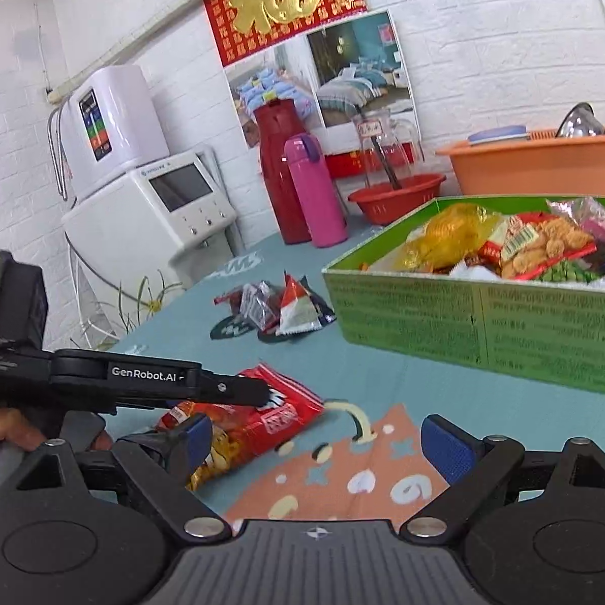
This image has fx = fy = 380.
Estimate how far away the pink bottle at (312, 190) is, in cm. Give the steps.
True size ≈ 6.1 cm
Edges: (297, 195), (332, 184)
Size in the image = √((332 - 297)² + (195 - 184)²) = 37 px
Distance = focal length × true size / size in the image = 380 × 6.1 / 37 = 62.6 cm
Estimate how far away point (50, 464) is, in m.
0.069
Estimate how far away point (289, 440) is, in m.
0.246
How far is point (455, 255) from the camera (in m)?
0.309
